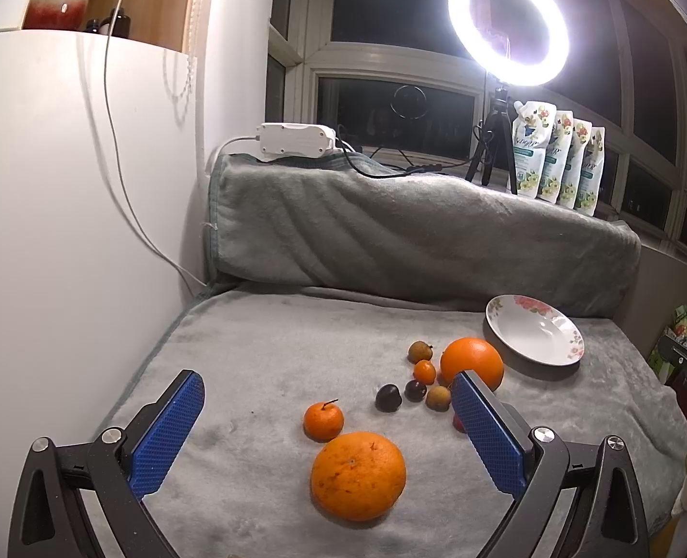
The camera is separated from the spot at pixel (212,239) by 39 cm.
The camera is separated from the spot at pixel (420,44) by 84 cm.
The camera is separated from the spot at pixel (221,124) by 43 cm.
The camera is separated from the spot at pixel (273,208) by 42 cm.
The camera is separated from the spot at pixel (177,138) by 33 cm.
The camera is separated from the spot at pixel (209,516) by 16 cm.
